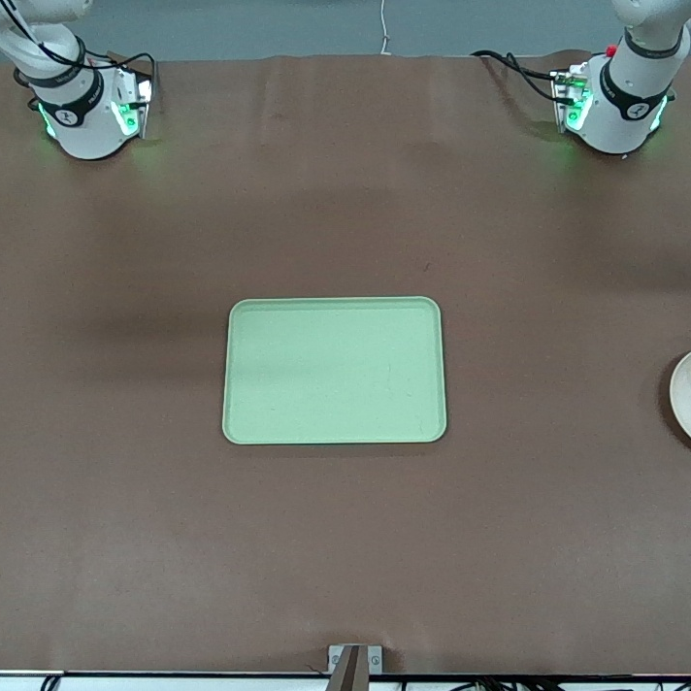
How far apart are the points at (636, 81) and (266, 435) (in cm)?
89.3
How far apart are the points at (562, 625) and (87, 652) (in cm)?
72.8
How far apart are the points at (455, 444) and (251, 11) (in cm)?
218.9
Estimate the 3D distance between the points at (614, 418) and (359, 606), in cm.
53.1
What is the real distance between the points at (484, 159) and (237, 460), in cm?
76.5
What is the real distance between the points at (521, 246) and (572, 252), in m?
0.094
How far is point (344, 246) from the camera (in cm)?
122.5
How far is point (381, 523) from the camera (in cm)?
103.9
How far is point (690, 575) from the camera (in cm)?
100.5
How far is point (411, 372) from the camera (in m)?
1.128
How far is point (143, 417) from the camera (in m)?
1.115
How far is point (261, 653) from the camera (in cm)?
97.6
